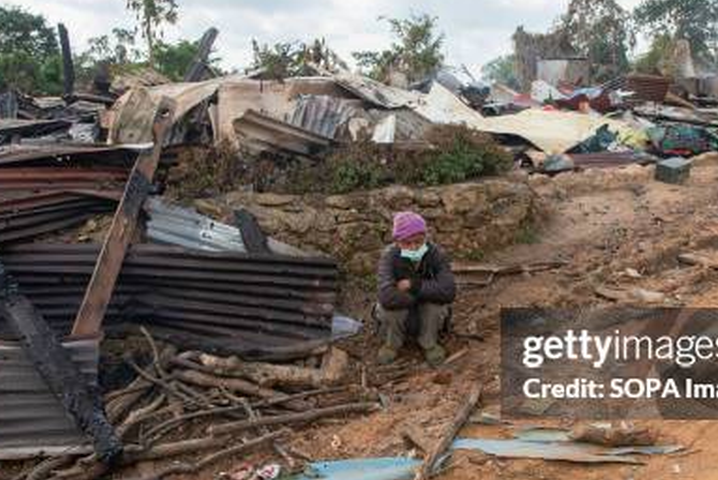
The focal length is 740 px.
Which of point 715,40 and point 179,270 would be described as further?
point 715,40

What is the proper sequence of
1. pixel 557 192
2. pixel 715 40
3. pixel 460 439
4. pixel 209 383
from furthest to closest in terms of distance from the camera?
1. pixel 715 40
2. pixel 557 192
3. pixel 209 383
4. pixel 460 439

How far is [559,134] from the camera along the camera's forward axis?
11.8 m

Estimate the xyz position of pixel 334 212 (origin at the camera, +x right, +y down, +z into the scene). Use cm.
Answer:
(-23, -27, 726)

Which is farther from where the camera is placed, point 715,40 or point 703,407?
point 715,40

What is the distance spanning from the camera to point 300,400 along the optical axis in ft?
18.6

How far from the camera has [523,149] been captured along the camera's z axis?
11303 mm

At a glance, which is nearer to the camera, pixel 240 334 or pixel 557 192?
pixel 240 334

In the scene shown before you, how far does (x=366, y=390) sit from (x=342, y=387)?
0.22 metres

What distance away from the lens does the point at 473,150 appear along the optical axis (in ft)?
26.2

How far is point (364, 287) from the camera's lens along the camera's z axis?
7095 millimetres

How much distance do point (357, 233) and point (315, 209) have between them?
1.54 ft

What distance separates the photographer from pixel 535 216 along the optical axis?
810 cm

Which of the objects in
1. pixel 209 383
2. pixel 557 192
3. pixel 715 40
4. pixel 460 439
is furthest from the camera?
pixel 715 40

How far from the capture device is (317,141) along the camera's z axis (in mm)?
7723

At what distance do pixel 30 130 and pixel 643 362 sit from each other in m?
7.16

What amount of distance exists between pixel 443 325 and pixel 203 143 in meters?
3.20

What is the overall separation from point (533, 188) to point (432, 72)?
758 centimetres

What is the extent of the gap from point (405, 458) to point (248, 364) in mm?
1831

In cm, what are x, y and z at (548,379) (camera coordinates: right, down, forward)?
(146, 108, 562)

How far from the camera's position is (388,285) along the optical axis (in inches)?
228

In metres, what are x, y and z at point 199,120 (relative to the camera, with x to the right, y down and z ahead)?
(-1.72, -1.30, 8.11)

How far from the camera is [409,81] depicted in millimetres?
14934
